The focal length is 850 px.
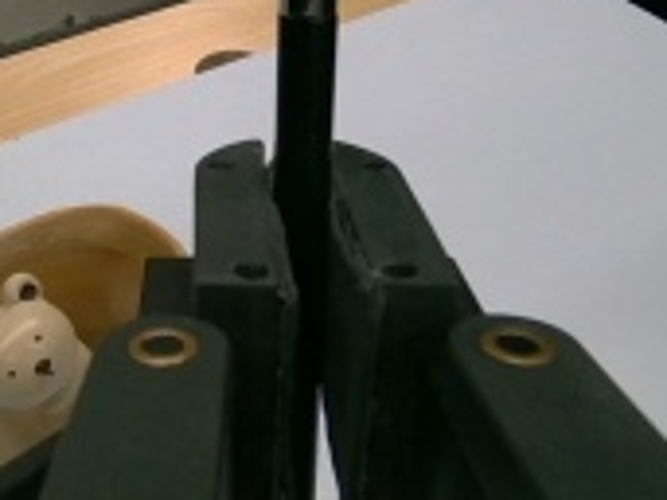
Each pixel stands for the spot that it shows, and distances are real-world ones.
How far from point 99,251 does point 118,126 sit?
158mm

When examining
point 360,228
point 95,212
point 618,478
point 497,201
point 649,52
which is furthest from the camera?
point 649,52

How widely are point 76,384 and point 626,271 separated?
268 millimetres

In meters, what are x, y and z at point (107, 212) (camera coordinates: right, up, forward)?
(-0.074, 0.012, 0.268)

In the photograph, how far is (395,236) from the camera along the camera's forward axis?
0.088m

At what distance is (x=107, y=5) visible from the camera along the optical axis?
5.281 feet

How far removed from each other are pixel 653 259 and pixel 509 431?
0.366m

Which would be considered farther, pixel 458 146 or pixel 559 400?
pixel 458 146

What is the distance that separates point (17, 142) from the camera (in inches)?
15.58

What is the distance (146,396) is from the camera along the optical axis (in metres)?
0.066

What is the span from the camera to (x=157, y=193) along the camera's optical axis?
38.8 centimetres

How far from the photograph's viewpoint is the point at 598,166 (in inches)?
17.70

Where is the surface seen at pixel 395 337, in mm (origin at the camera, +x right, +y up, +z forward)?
(5, -8, 80)

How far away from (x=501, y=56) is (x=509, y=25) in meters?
0.037

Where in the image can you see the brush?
(302, 87)

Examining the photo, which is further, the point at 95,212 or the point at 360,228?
the point at 95,212

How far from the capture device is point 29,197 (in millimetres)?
373

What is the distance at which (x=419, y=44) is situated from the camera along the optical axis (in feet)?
1.670
